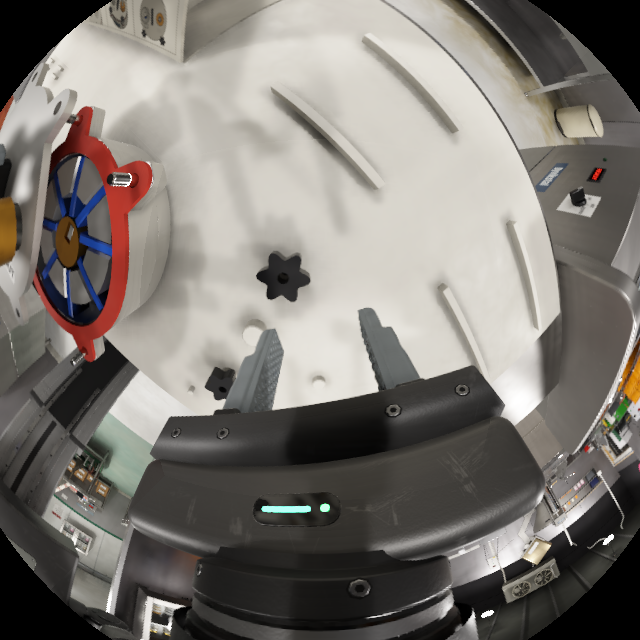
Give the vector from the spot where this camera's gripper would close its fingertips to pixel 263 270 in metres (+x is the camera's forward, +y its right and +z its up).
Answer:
(0.005, -0.040, 0.043)

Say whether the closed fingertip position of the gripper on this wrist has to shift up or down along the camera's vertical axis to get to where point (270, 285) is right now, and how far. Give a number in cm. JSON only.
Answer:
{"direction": "up", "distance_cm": 3.3}

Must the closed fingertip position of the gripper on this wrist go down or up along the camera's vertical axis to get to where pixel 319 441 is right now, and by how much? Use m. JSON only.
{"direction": "down", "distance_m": 0.023}

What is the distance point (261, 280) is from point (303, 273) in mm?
31

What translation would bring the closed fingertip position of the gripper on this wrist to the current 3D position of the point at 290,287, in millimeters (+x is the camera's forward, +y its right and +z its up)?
(12, -21, 31)

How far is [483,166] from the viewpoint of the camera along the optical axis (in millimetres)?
143

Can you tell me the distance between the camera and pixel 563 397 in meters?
0.333

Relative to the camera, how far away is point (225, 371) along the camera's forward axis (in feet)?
0.692

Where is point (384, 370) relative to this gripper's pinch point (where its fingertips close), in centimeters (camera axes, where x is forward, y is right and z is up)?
(-6.3, 2.7, -1.3)

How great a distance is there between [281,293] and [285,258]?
26mm

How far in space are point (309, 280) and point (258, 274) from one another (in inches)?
1.46

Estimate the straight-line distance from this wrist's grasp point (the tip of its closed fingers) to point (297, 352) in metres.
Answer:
0.074

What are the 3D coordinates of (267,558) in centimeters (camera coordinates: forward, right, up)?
(2.4, -0.9, -4.1)

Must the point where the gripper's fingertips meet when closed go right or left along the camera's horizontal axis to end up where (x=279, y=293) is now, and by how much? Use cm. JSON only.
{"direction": "left", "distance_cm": 2.9}

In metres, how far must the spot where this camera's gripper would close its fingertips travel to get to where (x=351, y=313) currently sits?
0.060

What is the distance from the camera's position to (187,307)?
192 mm

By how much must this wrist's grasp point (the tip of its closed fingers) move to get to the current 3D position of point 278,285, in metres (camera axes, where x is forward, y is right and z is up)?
(0.011, -0.029, 0.033)

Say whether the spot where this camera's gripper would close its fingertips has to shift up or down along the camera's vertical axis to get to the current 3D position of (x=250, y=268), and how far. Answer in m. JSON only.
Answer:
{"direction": "up", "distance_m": 0.050}

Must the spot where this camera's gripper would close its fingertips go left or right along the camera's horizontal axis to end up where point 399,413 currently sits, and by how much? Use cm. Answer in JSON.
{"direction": "right", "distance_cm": 2.1}

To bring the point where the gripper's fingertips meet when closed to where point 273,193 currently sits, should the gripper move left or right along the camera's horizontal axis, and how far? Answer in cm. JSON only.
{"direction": "left", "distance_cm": 3.5}
